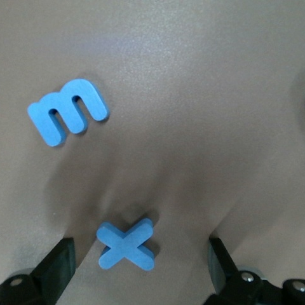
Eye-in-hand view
Q1. What distance separates pixel <168, 288> from the camera? In cm, please. Just the number.
A1. 14.8

Q2. What depth would a depth sensor at the camera report for pixel <240, 71>? In cm, please. Just the number.
A2. 12.5

Q3. Quick sanity check: pixel <45, 71> more than 25 cm out from the camera?
A3. nope

Q4. How far away does pixel <71, 163> sit from the point where this was shot? In cm, please. Just the number.
A4. 13.5

Q5. Pixel <218, 112> is how far from the camera? In cm, please. Just the number.
A5. 12.9

Q6. Need depth of pixel <74, 39> from the camera. In cm, please. Just the number.
A6. 12.3

Q7. Tell me how far into the scene pixel <229, 29> sits, measured from the camera. In cm, please. Just the number.
A7. 12.2

